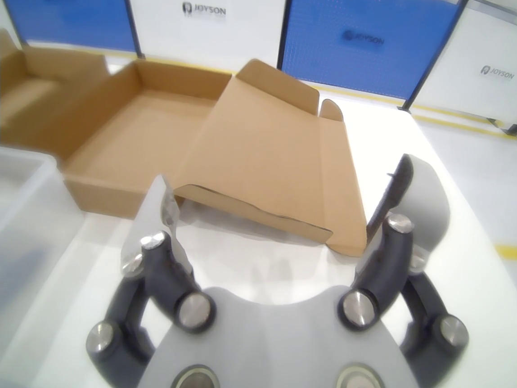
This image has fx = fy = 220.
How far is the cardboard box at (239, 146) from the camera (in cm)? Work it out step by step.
Physical size ~ 48.3 cm
Edge pixels: (57, 116), (353, 166)
Size in the image = sqrt((353 - 57)**2 + (166 - 116)**2) = 300 px
Distance = focal length * physical size / size in the image = 220 * 48.3 / 300 = 35.4 cm
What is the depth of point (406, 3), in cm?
179.9
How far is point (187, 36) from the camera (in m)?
2.145
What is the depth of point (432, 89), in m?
2.330
